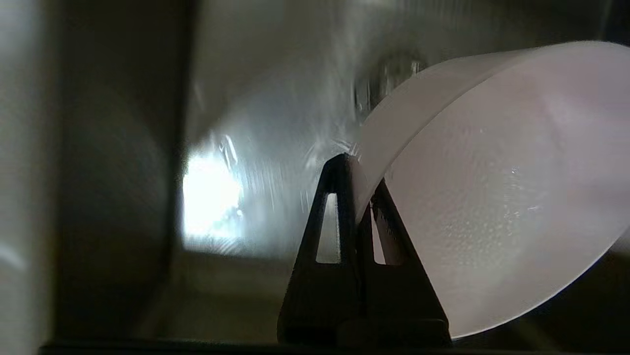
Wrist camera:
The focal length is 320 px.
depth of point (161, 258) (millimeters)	355
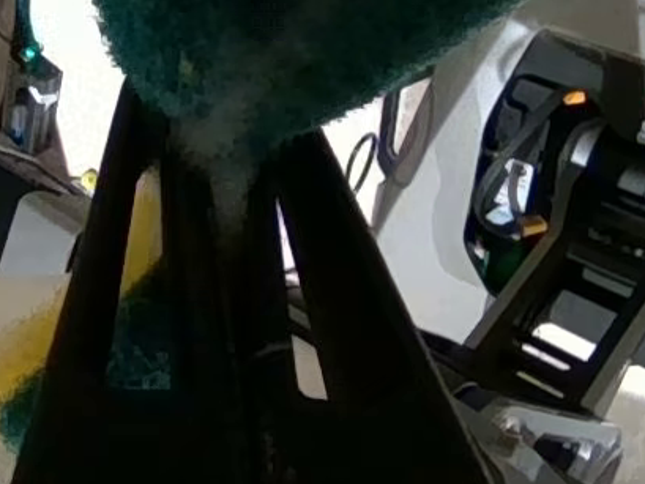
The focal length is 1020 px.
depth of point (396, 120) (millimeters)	1191
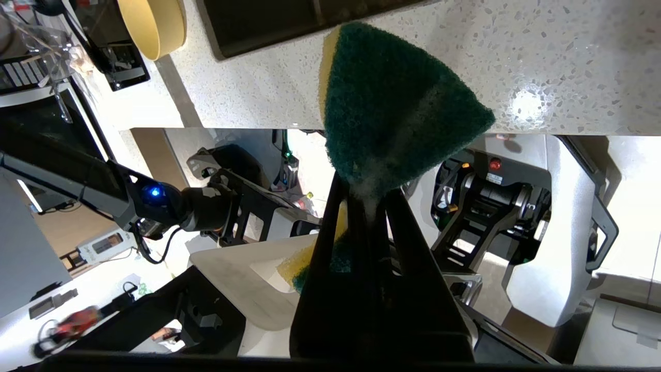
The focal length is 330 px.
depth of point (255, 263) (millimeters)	364
